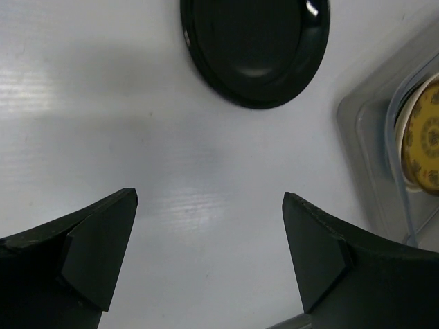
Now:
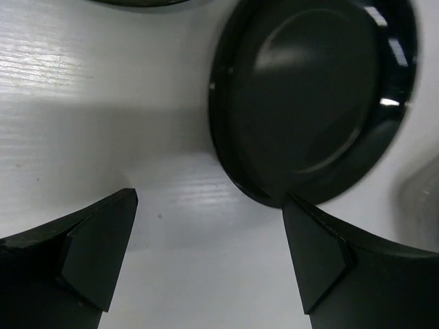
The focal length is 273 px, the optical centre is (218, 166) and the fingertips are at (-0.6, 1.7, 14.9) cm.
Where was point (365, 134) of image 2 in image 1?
[301, 36]
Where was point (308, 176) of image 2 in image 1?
[264, 78]
